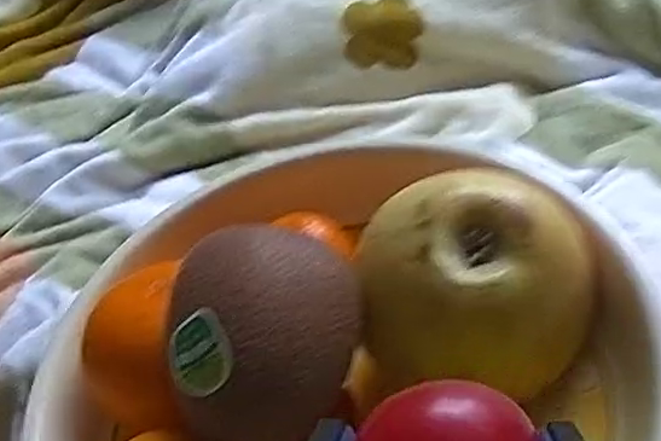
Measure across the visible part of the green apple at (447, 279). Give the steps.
Physical size ≈ 6.7 cm
Opposite edges: (359, 271), (594, 293)
Size in pixels = √((594 − 359)² + (293 − 271)²) = 236 px
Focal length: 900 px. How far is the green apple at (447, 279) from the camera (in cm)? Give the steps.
Distance from the camera = focal length × physical size ÷ size in pixels = 900 × 6.7 ÷ 236 = 25.6 cm
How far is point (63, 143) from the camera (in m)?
0.706
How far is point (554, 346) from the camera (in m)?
0.248
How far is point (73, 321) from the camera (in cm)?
28.3
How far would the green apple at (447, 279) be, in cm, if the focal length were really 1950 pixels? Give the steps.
Distance from the camera = focal length × physical size ÷ size in pixels = 1950 × 6.7 ÷ 236 = 55.4 cm
